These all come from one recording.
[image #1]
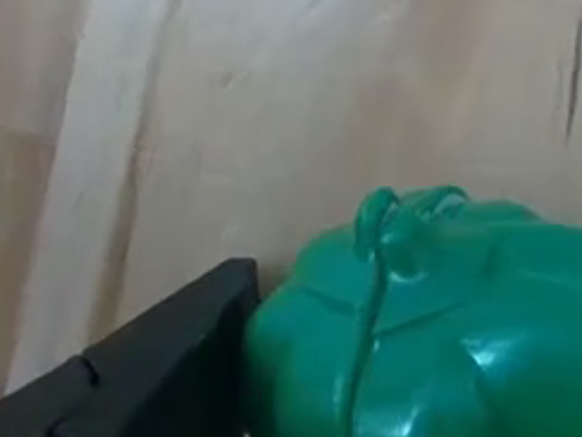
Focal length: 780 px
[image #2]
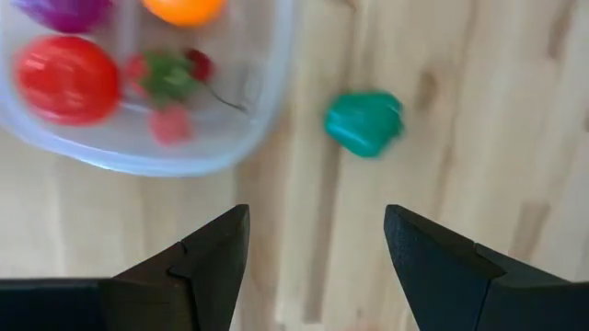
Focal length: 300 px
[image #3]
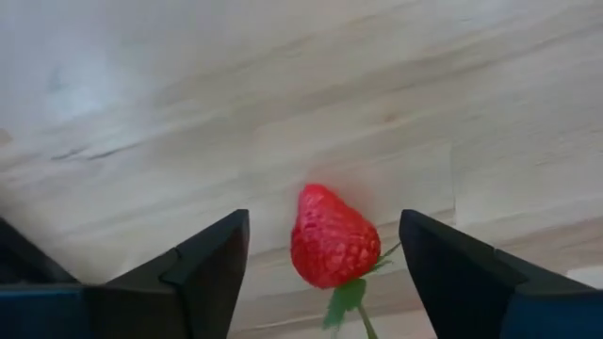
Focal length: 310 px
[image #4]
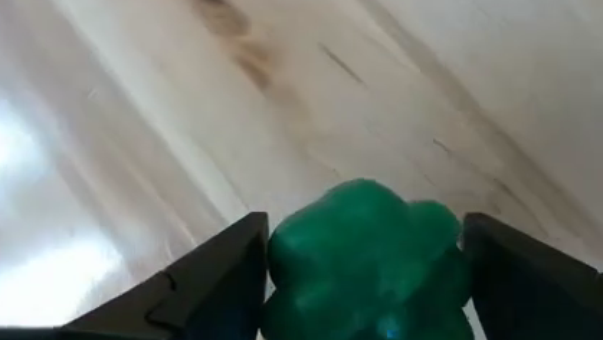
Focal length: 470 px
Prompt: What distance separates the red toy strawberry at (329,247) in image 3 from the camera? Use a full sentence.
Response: Along the camera's viewing axis, the red toy strawberry at (329,247) in image 3 is 9.9cm out.

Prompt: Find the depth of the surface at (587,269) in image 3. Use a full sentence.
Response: In camera coordinates, the surface at (587,269) in image 3 has a depth of 15.0cm.

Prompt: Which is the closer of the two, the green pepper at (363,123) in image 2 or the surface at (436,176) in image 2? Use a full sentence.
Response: Of the surface at (436,176) in image 2 and the green pepper at (363,123) in image 2, the one nearer the lens is the green pepper at (363,123) in image 2.

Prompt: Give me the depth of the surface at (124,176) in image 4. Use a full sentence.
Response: The z-distance from the camera to the surface at (124,176) in image 4 is 17.1cm.

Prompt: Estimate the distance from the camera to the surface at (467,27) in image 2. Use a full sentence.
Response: The camera sees the surface at (467,27) in image 2 at a depth of 22.7cm.

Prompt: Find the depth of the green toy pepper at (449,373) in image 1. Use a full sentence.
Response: The camera sees the green toy pepper at (449,373) in image 1 at a depth of 7.3cm.

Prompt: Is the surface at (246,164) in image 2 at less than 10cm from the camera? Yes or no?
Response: no

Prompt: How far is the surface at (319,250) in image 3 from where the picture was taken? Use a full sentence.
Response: The scene depth at the surface at (319,250) in image 3 is 10.0cm.

